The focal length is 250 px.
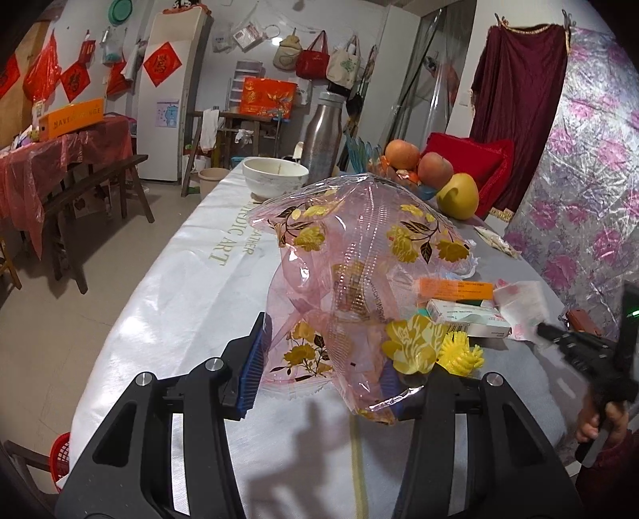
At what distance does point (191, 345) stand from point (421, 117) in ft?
8.563

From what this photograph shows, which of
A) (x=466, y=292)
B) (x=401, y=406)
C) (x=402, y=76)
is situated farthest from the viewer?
(x=402, y=76)

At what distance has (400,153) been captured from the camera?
1.668ft

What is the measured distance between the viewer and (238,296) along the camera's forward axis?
222mm

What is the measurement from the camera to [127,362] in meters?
0.130

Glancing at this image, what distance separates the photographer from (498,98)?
2.435ft

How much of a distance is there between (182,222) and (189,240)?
1.555 m

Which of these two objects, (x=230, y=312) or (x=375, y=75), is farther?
(x=375, y=75)

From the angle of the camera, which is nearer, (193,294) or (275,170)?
(193,294)

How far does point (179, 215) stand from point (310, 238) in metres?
1.903

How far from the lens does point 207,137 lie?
1.688 meters

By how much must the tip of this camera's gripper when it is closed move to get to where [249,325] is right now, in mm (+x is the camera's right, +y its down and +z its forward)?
(-61, 25, 68)

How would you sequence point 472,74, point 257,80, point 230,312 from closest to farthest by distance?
point 230,312 < point 472,74 < point 257,80

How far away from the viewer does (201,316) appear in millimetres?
191

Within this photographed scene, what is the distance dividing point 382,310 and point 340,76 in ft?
7.765

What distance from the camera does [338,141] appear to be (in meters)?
0.459

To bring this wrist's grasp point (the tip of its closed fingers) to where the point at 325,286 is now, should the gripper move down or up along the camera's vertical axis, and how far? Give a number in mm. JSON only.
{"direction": "up", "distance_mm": 25}

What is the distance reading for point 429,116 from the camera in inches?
52.79

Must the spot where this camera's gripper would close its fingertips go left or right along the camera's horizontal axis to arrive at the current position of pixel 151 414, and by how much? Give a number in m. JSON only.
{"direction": "left", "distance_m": 0.048}

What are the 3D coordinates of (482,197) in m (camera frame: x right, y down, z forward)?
(0.688, -0.247, 0.859)

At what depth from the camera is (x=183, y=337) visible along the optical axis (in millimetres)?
168

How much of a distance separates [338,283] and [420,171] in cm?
52.1

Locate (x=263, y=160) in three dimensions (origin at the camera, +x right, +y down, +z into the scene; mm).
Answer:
(-110, -184, 442)

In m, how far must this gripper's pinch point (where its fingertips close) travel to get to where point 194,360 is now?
0.108

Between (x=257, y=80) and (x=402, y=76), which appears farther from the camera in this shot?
(x=402, y=76)

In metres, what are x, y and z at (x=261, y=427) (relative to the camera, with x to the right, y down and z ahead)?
(-0.038, 0.113, 0.128)

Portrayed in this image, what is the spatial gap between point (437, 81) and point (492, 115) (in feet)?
2.279
